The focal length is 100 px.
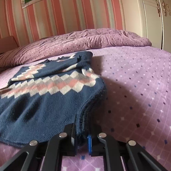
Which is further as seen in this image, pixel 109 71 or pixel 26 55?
pixel 26 55

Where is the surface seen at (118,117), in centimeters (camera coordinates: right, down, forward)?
(7.0, 6.6, 18.3)

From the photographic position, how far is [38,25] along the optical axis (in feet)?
4.656

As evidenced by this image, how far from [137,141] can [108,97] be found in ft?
0.463

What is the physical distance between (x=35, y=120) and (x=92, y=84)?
182 mm

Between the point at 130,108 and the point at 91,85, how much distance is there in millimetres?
125

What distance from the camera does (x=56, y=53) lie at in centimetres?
77.5

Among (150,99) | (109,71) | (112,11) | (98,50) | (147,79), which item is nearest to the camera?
(150,99)

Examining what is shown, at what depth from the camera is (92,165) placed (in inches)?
4.32

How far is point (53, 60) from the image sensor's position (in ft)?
2.124

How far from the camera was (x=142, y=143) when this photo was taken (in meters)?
0.121

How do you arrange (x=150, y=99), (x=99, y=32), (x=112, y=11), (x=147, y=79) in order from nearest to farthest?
(x=150, y=99), (x=147, y=79), (x=99, y=32), (x=112, y=11)

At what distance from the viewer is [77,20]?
1410mm

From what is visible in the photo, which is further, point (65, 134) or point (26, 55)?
point (26, 55)

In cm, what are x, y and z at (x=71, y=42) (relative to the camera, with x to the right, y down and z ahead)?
(-12.2, -37.5, 77.7)

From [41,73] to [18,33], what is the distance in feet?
6.168

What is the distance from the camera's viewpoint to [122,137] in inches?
5.57

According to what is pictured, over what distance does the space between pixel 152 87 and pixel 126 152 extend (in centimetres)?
28.0

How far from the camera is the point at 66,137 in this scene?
7.0cm

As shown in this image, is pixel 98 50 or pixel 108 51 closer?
pixel 108 51

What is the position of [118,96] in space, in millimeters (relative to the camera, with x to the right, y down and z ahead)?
(89, 29, 247)

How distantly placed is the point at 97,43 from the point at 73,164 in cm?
84.2

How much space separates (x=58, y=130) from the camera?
16.7 centimetres
